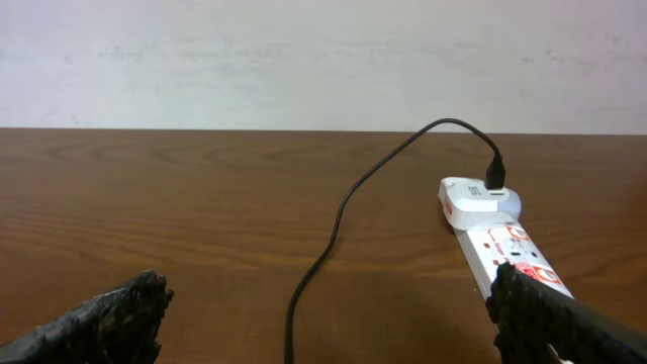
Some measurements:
From the spot where the gripper fingertips meet, where is the white adapter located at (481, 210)? I want three numbers in centimetres, along the camera axes x right, y down, z forward.

[15.8, -0.5, 22.5]

Give the vector from the gripper fingertips to the black plug in centimetres, in the camera frame with x right, y down, z forward.

[17.6, -4.0, 23.3]

